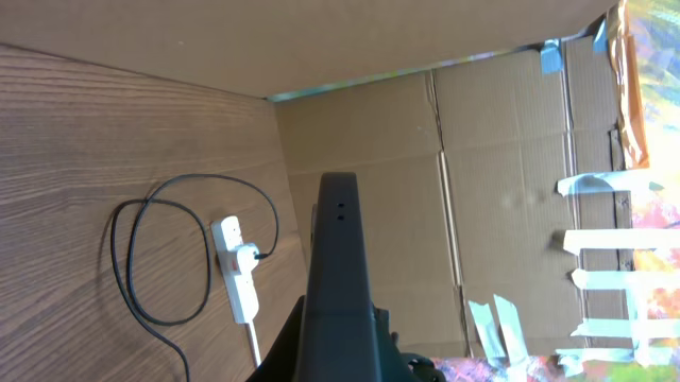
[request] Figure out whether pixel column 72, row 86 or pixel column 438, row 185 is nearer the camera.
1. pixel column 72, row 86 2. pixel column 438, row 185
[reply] 1
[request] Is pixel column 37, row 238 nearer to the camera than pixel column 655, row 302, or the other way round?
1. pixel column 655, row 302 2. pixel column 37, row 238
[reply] 2
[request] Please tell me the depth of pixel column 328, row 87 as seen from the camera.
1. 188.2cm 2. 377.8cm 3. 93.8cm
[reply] 3
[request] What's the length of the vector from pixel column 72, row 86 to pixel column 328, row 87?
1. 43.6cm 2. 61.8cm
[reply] 2
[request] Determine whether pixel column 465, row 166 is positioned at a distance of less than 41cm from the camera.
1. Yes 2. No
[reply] 2
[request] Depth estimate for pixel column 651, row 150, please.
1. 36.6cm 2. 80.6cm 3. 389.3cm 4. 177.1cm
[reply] 2
